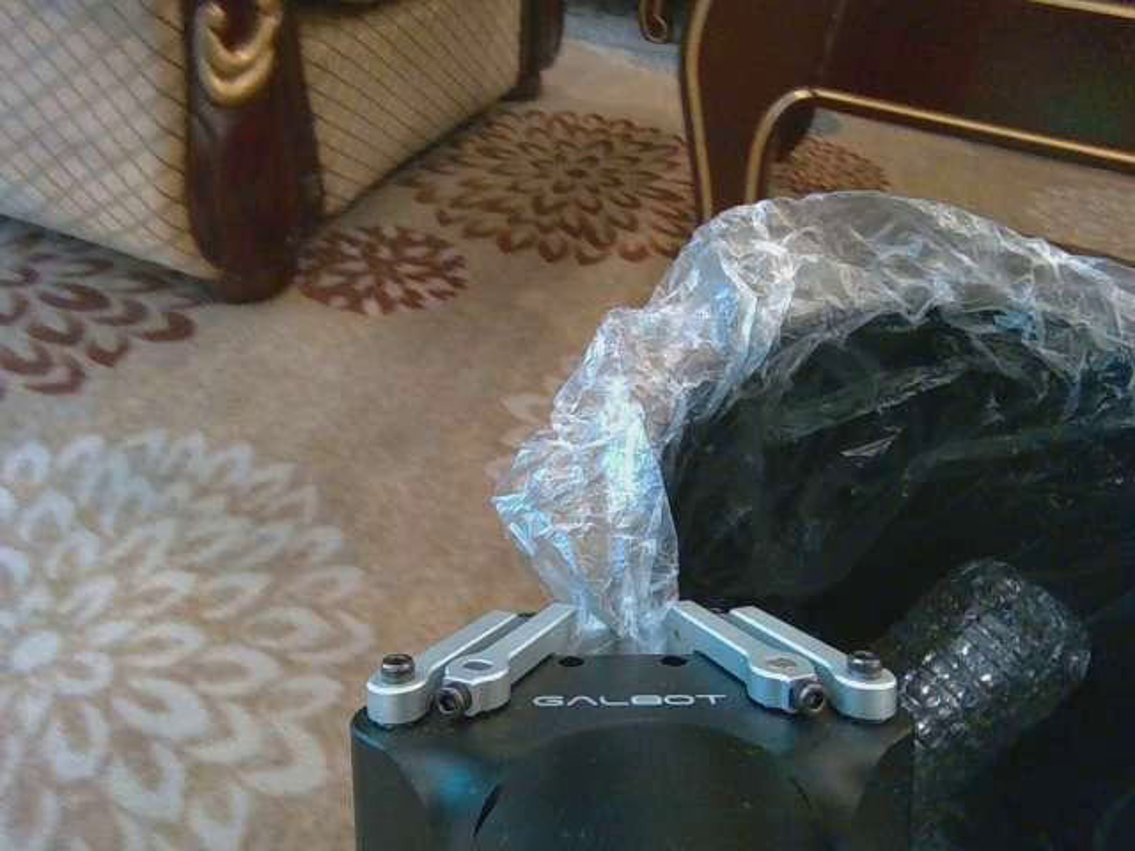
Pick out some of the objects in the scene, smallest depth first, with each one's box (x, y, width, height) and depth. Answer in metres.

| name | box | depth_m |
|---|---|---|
| dark wooden table | [681, 0, 454, 218] | 0.530 |
| beige upholstered sofa | [0, 0, 562, 300] | 0.662 |

